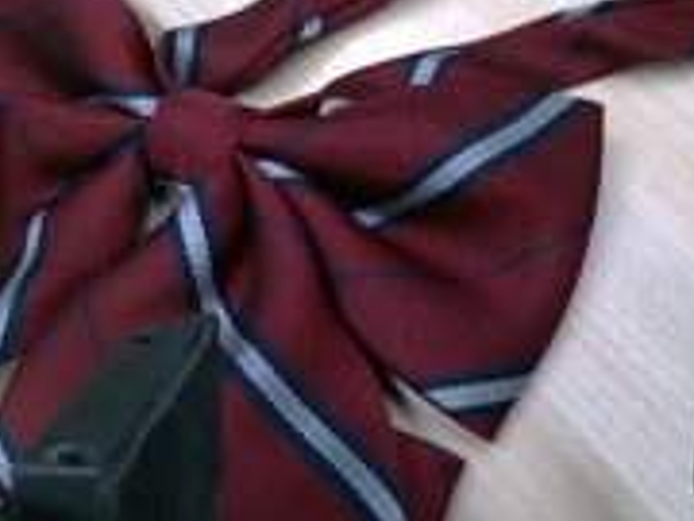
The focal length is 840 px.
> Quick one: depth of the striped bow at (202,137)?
14.0 cm
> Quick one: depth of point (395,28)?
16.2 cm
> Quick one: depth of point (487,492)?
12.6 cm
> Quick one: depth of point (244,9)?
15.9 cm
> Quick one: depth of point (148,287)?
13.1 cm
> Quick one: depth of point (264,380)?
12.2 cm
